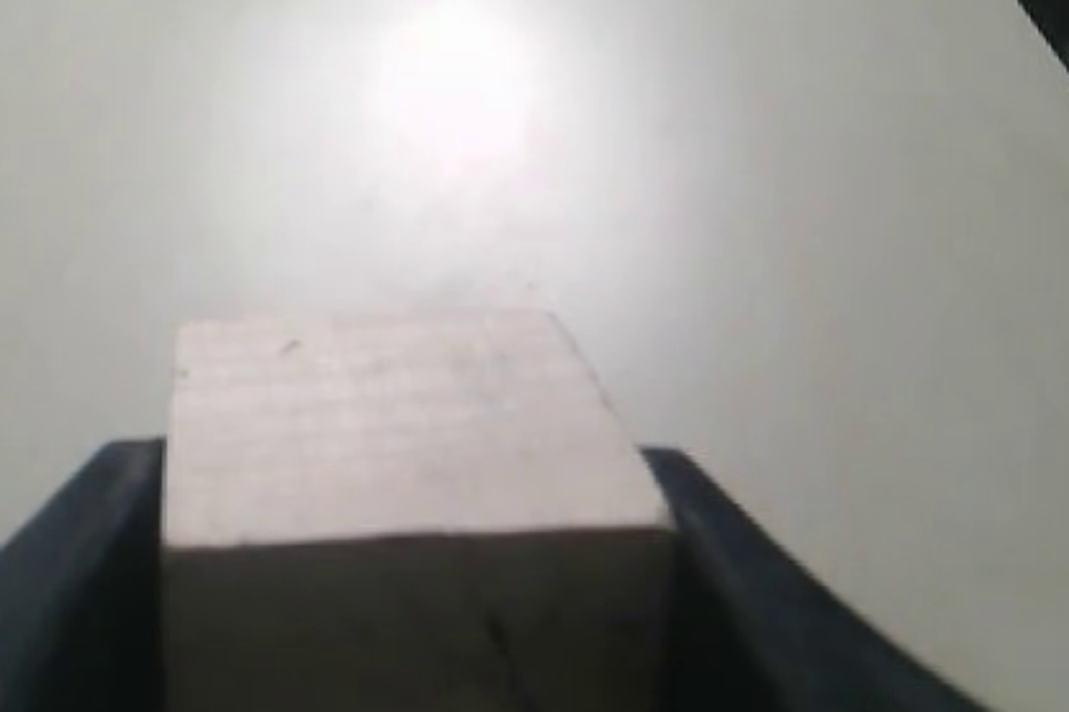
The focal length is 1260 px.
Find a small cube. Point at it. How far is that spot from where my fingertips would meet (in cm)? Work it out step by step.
Where the fingertips would meet: pixel (410, 537), depth ≈ 12.0 cm
Small cube: pixel (415, 541), depth ≈ 9.6 cm
Forward = object depth - fingertip depth = 9.6 - 12.0 = -2.4 cm
Right of the fingertips ≈ 0.0 cm
Down from the fingertips ≈ -0.6 cm
Distance = sqrt(forward^2 + right^2 + down^2) = sqrt((-2.4)^2 + 0.0^2 + (-0.6)^2) = 2.5 cm
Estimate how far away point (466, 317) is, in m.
0.133
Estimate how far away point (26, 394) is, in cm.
43.2
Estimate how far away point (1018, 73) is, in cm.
62.8
